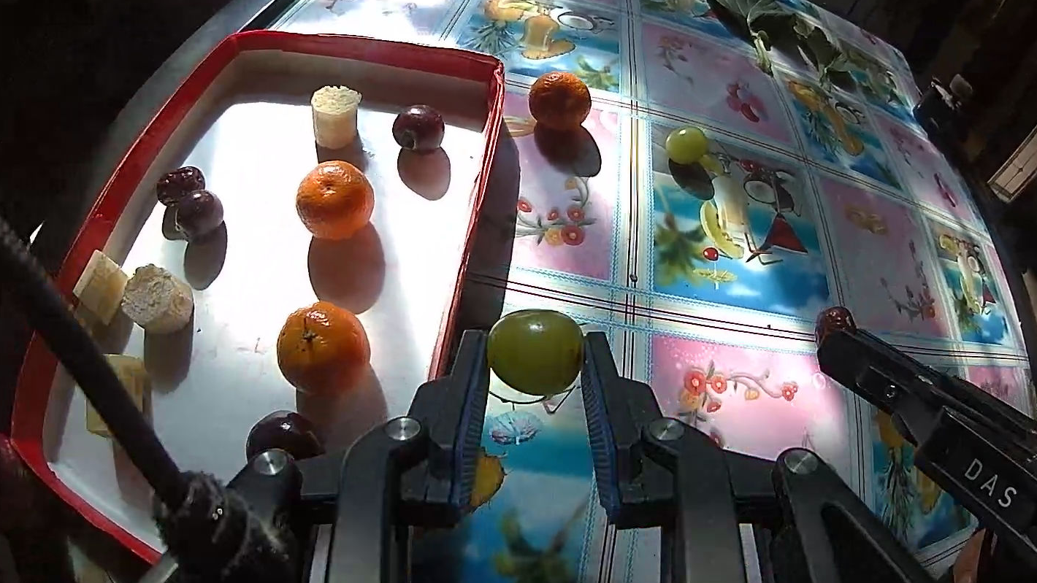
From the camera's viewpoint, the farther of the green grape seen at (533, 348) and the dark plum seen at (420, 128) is the dark plum.
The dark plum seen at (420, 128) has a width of 0.028 metres.
